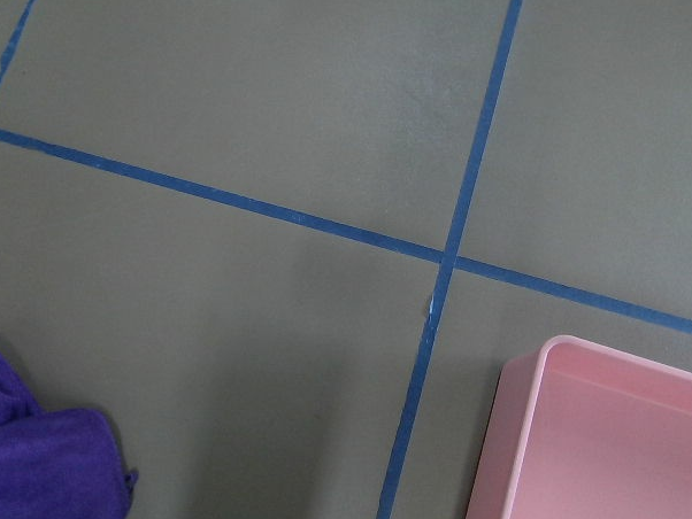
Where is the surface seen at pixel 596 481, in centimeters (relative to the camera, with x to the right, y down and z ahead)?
(17.3, 15.4, 36.9)

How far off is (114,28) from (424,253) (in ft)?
1.06

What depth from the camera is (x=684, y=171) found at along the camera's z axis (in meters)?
0.41

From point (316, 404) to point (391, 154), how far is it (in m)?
0.20

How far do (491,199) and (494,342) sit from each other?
11.0 cm

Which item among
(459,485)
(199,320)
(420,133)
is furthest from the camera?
(420,133)

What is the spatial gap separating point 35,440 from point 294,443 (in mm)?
169

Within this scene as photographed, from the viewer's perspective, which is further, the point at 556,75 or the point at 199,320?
the point at 556,75

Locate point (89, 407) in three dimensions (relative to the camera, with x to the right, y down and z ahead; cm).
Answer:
(-18.7, 10.8, 38.7)

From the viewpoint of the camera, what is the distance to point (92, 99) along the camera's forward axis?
435 millimetres

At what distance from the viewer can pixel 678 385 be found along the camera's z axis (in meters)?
0.31

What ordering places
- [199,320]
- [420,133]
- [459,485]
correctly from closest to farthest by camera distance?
1. [459,485]
2. [199,320]
3. [420,133]

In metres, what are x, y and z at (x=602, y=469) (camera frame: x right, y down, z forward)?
(0.178, 0.145, 0.371)

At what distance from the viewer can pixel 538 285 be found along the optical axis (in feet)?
1.31

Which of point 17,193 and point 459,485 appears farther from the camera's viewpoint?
point 17,193

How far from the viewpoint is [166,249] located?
40.9 cm

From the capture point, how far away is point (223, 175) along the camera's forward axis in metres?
0.42

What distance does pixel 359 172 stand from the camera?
41.8 cm

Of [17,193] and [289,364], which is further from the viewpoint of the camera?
[17,193]

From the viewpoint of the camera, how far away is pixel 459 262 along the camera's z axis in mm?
403

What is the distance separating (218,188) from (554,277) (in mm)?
266

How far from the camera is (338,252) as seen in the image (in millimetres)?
406

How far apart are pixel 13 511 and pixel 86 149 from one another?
0.27 m
